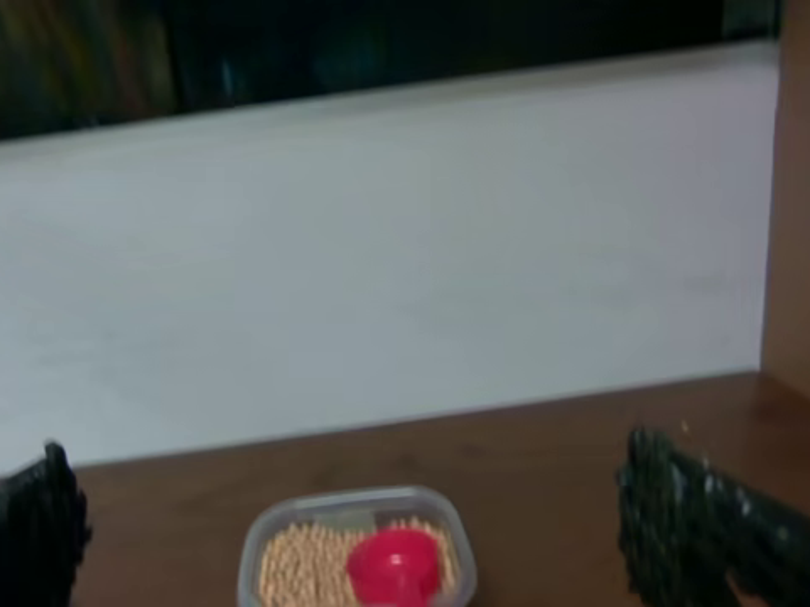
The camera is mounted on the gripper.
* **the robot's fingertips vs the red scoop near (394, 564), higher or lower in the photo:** higher
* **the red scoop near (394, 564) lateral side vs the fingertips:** right
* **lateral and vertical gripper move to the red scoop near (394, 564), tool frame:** right by 1.5in / down by 9.8in
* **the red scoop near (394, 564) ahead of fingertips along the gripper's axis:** 7.7in
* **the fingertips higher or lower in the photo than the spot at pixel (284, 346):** lower
